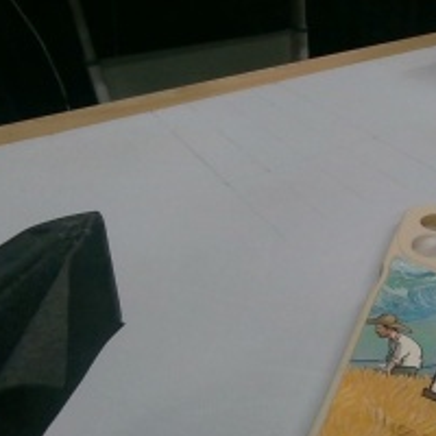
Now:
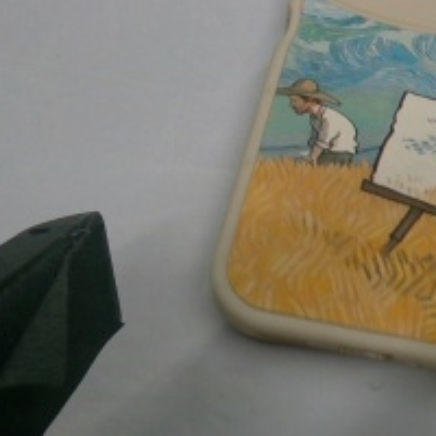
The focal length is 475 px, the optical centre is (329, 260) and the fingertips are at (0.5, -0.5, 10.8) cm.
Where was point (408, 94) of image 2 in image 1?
out of view
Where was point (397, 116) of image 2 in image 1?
out of view
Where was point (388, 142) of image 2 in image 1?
out of view
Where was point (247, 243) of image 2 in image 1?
[333, 426]
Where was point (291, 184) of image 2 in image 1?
[369, 386]
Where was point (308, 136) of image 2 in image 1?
[386, 353]
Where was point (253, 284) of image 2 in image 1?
out of view
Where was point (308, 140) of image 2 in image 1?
[386, 356]
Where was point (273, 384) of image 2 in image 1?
out of view
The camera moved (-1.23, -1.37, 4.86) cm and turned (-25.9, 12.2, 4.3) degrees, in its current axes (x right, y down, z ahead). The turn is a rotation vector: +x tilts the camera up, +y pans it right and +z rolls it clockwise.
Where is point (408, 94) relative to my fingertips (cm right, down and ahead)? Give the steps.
In image 1: out of view, so can't triangulate
Depth ≈ 14.4 cm
Right of the camera = (x − centre x) × depth / focal length = (408 − 329) × 14.4 / 475 = 2.4 cm
Down from the camera = (y − centre y) × depth / focal length = (94 − 260) × 14.4 / 475 = -5.0 cm
From the fingertips = (right, down, depth) − fingertips = (2.4, -5.0, 14.4) − (0.5, -0.5, 10.8) = (1.9, -4.5, 3.6) cm
If I closed now, would that point be between the fingertips? no
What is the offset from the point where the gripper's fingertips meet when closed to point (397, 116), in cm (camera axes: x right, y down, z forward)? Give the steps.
In image 1: out of view, so can't triangulate
Depth ≈ 14.0 cm
Right of the camera = (x − centre x) × depth / focal length = (397 − 329) × 14.0 / 475 = 2.0 cm
Down from the camera = (y − centre y) × depth / focal length = (116 − 260) × 14.0 / 475 = -4.2 cm
From the fingertips = (right, down, depth) − fingertips = (2.0, -4.2, 14.0) − (0.5, -0.5, 10.8) = (1.5, -3.7, 3.2) cm
If I closed now, would that point be between the fingertips? no
